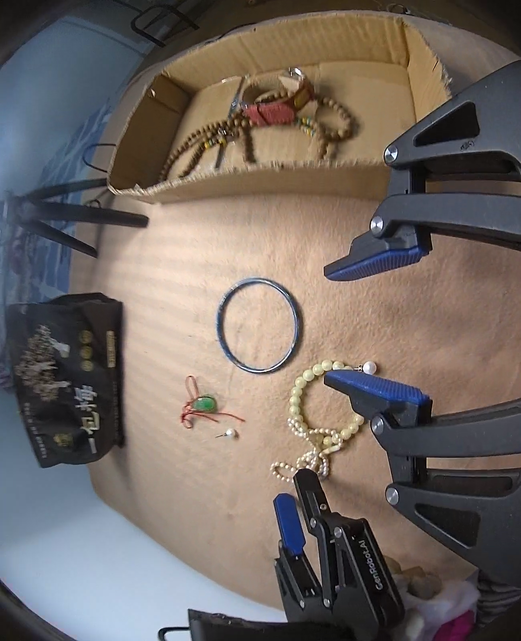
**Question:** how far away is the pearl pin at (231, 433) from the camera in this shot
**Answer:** 20.4 cm

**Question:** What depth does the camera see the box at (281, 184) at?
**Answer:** 13.3 cm

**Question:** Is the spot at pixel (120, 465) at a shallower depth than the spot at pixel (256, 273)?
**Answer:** No

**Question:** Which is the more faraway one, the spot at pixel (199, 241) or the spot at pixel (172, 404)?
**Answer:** The spot at pixel (172, 404)

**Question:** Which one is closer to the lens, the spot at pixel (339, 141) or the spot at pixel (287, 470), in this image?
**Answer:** The spot at pixel (339, 141)

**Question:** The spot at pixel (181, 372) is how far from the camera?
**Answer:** 22.4 cm

